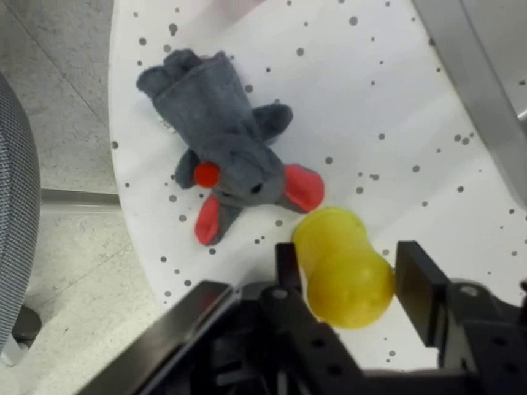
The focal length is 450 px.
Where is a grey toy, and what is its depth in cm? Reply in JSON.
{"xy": [229, 163], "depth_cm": 14.1}
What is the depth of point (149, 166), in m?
0.182
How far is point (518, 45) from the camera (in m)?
0.234
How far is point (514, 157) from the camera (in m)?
0.183
